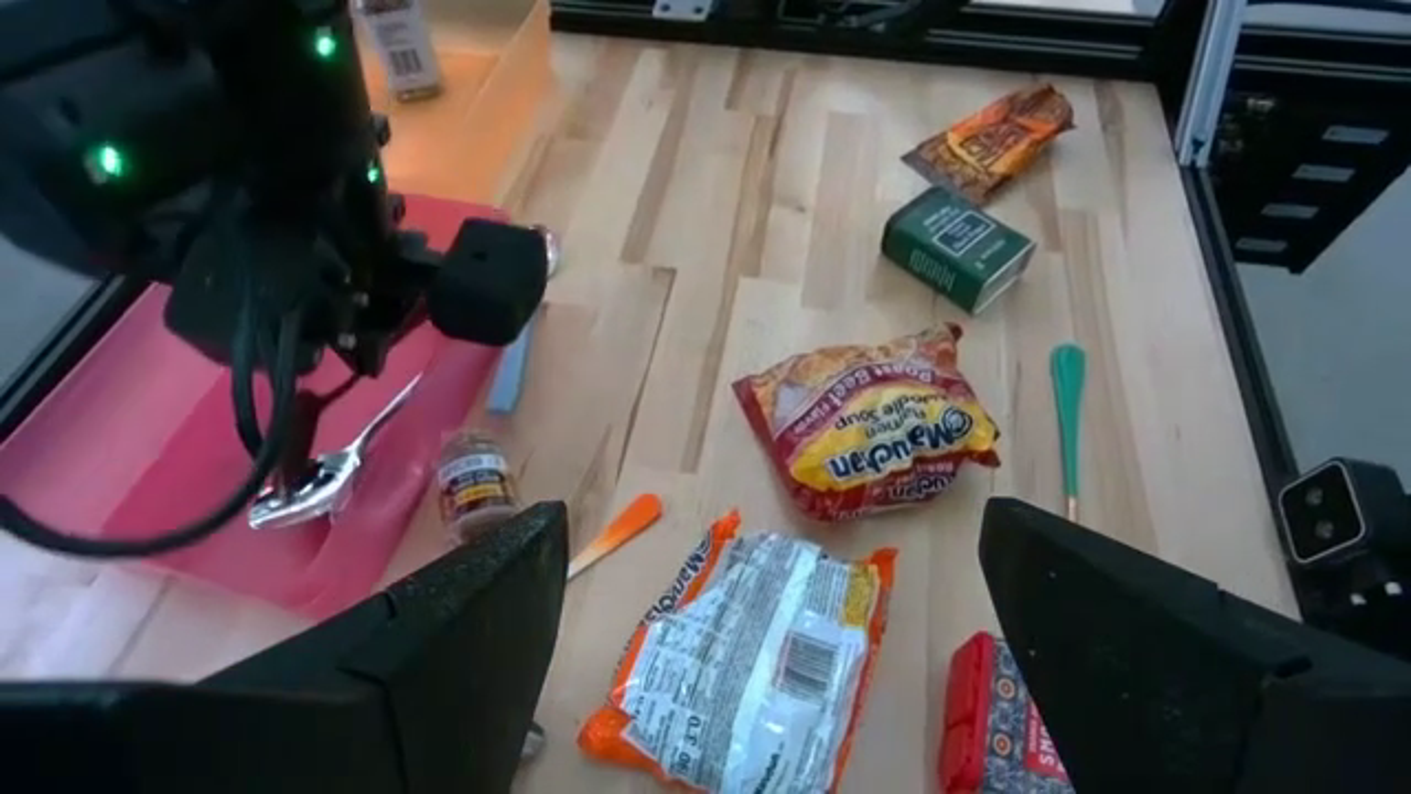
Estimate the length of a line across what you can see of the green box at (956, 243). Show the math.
Physical size: about 6.1 cm
Endpoints: (929, 285), (979, 210)
Apparent size = sqrt((979 - 929)^2 + (285 - 210)^2) = 90 px
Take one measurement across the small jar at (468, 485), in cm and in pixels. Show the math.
Physical size: about 3.7 cm
Endpoints: (438, 492), (511, 476)
Apparent size = sqrt((511 - 438)^2 + (492 - 476)^2) = 75 px
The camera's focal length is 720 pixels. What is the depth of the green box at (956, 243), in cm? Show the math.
Distance from the camera = focal length * physical size / apparent size = 720 * 6.1 / 90 = 48.8 cm
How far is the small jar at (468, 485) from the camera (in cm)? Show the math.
Distance from the camera = focal length * physical size / apparent size = 720 * 3.7 / 75 = 35.5 cm
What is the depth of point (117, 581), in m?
0.381
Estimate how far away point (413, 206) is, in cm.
45.0
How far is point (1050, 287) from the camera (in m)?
0.484
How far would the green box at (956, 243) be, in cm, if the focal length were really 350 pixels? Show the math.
Distance from the camera = focal length * physical size / apparent size = 350 * 6.1 / 90 = 23.7 cm
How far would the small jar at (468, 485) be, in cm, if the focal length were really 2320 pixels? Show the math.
Distance from the camera = focal length * physical size / apparent size = 2320 * 3.7 / 75 = 114.5 cm
